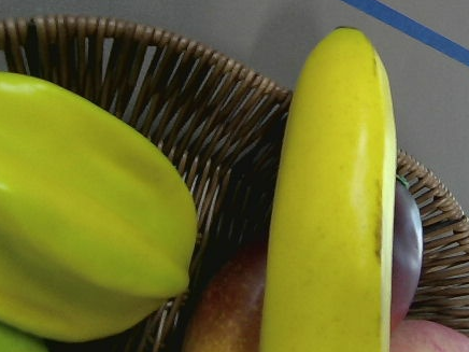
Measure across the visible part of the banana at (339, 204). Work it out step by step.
Actual span ≈ 3.8 cm
Edge pixels: (274, 202), (393, 206)
Span in the image = √((393 − 274)² + (206 − 202)²) = 119 px
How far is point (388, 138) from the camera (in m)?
0.164
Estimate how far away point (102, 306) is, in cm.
15.1
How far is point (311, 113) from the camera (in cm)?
16.9
